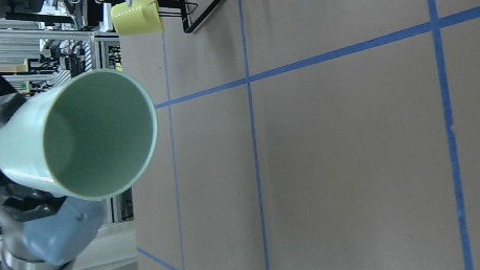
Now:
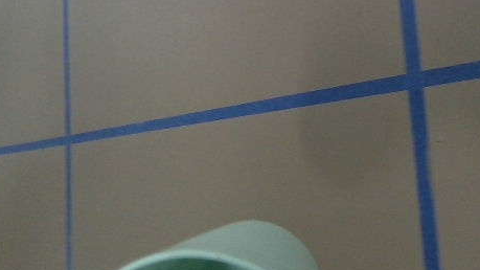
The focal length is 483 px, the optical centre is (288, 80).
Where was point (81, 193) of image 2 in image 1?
[459, 78]
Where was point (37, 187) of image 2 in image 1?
[391, 82]
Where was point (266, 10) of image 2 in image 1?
out of view
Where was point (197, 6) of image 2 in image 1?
out of view
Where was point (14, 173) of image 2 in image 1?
[356, 72]
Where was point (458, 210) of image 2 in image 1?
out of view
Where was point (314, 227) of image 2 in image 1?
out of view
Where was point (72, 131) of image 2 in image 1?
[440, 14]
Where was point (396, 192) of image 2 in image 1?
out of view
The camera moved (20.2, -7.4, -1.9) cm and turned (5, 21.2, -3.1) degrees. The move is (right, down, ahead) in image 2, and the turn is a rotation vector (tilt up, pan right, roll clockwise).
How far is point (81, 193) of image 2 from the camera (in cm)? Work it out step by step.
In image 1: (459, 78)
Lens distortion: small
Without the rotation = (459, 78) rotated by (-5, -21.2, 3.1) degrees = (273, 124)
Parallax in x = 273 − 81 = 192 px
Pixels from centre = 273 − 288 = -15 px
Depth = (focal length × move right − pixels from centre × move ahead) / parallax = (483 × 20.2 − (-15) × (-1.9)) / 192 = (9756.6 − 28.5) / 192 = 9728.1 / 192 = 50.7 cm
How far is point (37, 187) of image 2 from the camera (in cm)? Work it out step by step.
In image 1: (391, 82)
Lens distortion: small
Without the rotation = (391, 82) rotated by (-5, -21.2, 3.1) degrees = (209, 125)
Parallax in x = 209 − 37 = 172 px
Pixels from centre = 209 − 288 = -79 px
Depth = (focal length × move right − pixels from centre × move ahead) / parallax = (483 × 20.2 − (-79) × (-1.9)) / 172 = (9756.6 − 150.1) / 172 = 9606.5 / 172 = 55.9 cm
